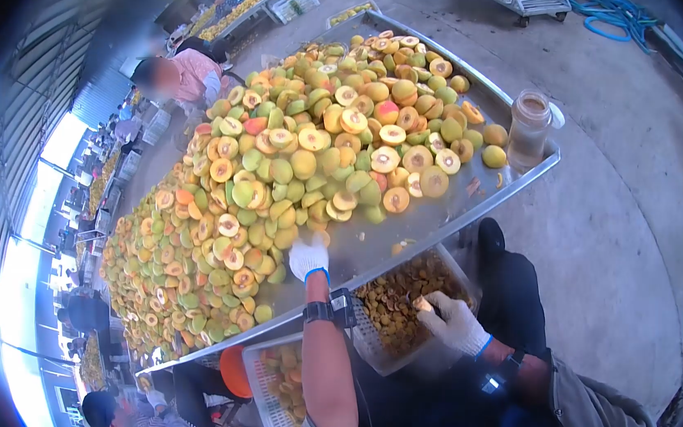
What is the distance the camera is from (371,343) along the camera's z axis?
27.72 inches

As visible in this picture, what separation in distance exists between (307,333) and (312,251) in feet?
0.60

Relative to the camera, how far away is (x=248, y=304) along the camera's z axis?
26.05 inches

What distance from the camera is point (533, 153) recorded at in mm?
432

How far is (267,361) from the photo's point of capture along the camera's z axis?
2.767 feet

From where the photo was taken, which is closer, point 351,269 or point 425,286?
point 351,269

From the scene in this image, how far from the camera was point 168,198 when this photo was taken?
68.4 cm

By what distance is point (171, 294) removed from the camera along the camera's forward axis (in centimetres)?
75.6

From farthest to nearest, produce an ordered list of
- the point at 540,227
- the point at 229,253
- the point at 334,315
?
1. the point at 540,227
2. the point at 229,253
3. the point at 334,315

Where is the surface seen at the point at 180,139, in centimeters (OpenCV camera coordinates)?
(-110.2, -50.8, 141.6)

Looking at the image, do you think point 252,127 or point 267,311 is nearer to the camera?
point 252,127

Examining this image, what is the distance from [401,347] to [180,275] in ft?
2.58

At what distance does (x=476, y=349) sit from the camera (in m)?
0.34

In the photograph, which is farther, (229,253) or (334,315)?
(229,253)

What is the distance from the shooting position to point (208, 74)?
117.4 centimetres

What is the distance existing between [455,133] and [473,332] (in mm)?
441

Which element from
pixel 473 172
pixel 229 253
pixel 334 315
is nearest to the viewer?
pixel 334 315

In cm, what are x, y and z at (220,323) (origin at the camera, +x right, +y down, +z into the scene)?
(-38.1, 33.5, 67.0)

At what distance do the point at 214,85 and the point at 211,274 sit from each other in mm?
1137

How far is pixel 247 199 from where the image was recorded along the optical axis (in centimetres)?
58.4

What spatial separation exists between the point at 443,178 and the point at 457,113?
0.602 feet

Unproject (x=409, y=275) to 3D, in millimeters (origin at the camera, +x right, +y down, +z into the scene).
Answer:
(240, 222, 862)

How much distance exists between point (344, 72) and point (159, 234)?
2.640 feet
